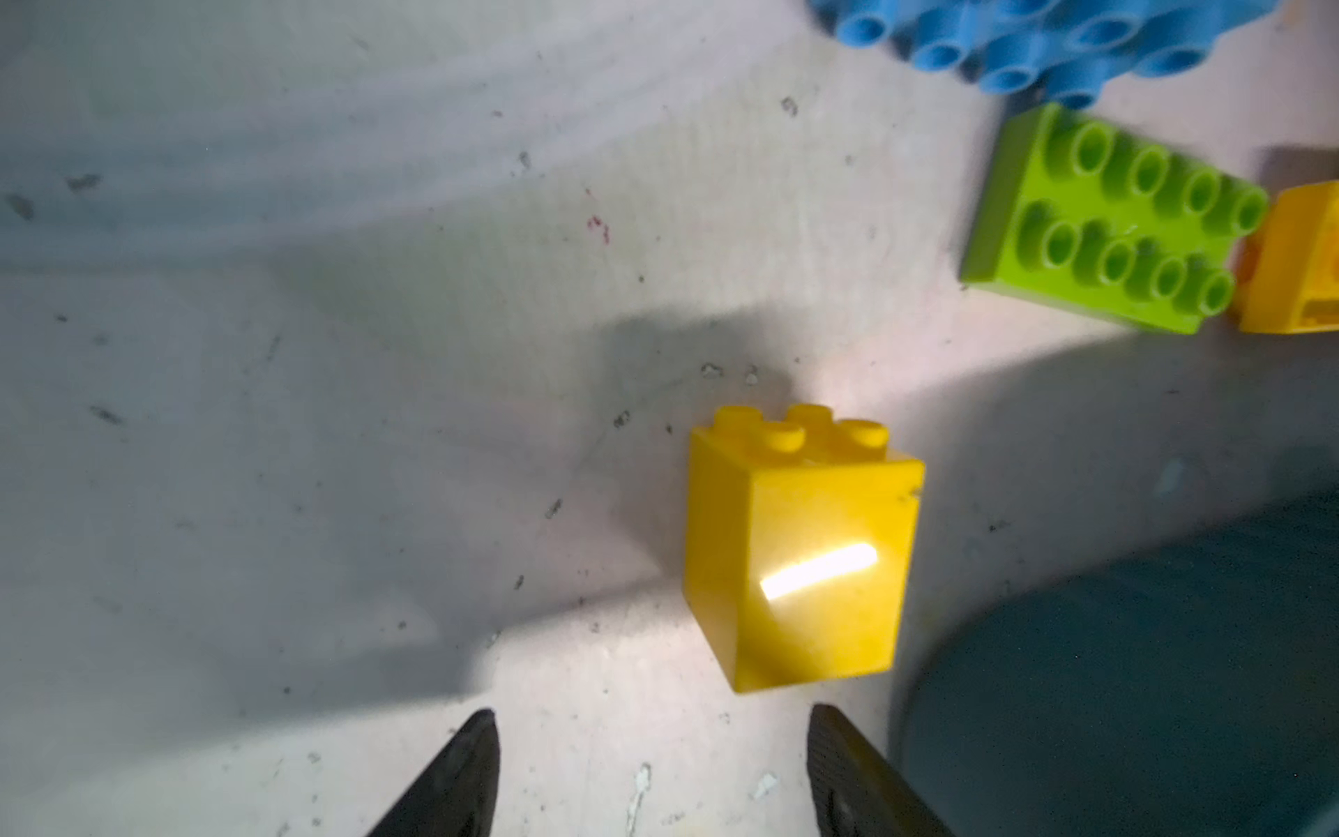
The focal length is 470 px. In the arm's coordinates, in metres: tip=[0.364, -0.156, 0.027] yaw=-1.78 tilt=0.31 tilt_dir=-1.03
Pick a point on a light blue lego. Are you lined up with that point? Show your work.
Light blue lego: pixel (1062, 44)
Going straight down, the gripper lands at: (630, 665)
Error right in the image ≈ 0.076 m
Error up in the image ≈ 0.117 m
Image right, in the arm's axes = (cos(yaw), sin(yaw)) = (cos(-1.78), sin(-1.78)) = (-0.208, -0.978)
Image up, in the arm's axes = (-sin(yaw), cos(yaw)) = (0.978, -0.208)
Move = error right × image right + error up × image up = 0.076 × (-0.208, -0.978) + 0.117 × (0.978, -0.208) = (0.099, -0.099) m
New position = tip + move = (0.364, -0.156) + (0.099, -0.099) = (0.463, -0.255) m
Distance to move = √(0.099² + (-0.099)²) = 0.140 m
Lined up (within 0.02 m)? 0.140 ≥ 0.02, so no
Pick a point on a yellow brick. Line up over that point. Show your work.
Yellow brick: pixel (802, 492)
Going straight down, the gripper lands at: (630, 665)
Error right in the image ≈ 0.023 m
Error up in the image ≈ 0.048 m
Image right, in the arm's axes = (cos(yaw), sin(yaw)) = (cos(-1.78), sin(-1.78)) = (-0.208, -0.978)
Image up, in the arm's axes = (-sin(yaw), cos(yaw)) = (0.978, -0.208)
Move = error right × image right + error up × image up = 0.023 × (-0.208, -0.978) + 0.048 × (0.978, -0.208) = (0.042, -0.032) m
New position = tip + move = (0.364, -0.156) + (0.042, -0.032) = (0.406, -0.188) m
Distance to move = √(0.042² + (-0.032)²) = 0.053 m
Lined up already (within 0.02 m)? 0.053 ≥ 0.02, so no
